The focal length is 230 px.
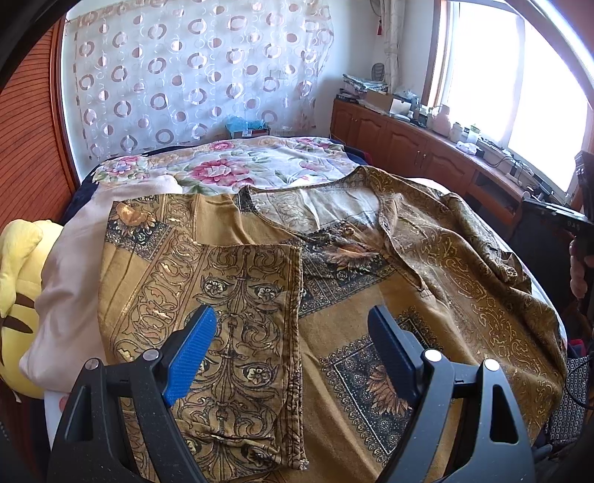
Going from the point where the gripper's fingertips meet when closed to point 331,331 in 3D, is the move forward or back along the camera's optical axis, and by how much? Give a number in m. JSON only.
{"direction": "forward", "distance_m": 0.032}

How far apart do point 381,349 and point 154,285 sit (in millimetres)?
160

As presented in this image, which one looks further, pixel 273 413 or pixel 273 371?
pixel 273 371

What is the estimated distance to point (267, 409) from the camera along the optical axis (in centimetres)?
11.9

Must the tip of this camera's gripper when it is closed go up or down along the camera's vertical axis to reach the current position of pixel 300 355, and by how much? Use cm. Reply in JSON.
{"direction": "down", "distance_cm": 3.8}

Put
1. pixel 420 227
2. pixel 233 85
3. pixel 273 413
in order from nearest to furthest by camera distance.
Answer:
pixel 273 413, pixel 420 227, pixel 233 85

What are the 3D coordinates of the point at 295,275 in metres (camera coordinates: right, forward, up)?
(0.003, 0.190, -0.020)

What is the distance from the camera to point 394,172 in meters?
1.467

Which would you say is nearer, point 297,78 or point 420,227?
point 420,227

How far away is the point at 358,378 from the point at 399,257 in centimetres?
12.2

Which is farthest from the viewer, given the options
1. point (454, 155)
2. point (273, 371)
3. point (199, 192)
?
point (454, 155)

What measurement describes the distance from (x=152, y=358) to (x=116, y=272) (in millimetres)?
116

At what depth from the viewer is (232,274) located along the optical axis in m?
0.193

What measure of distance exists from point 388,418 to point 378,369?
0.039 metres

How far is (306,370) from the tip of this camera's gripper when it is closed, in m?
0.049

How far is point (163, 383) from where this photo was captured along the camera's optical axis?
5.7cm

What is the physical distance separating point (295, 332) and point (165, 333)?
0.093 meters

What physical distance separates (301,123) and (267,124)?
1.036ft

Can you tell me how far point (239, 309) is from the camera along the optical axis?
170mm

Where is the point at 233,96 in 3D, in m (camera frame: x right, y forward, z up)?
(-0.465, 1.503, 1.236)

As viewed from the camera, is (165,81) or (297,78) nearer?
(165,81)

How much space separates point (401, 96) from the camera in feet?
4.664

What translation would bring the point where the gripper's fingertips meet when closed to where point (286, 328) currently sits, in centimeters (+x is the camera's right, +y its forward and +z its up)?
(-0.4, 3.2, -2.3)

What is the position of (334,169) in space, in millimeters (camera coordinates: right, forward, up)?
(200, 1008, 375)

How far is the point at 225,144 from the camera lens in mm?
1138

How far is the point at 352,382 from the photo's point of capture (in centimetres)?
13.5

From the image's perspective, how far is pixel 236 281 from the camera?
0.190 m
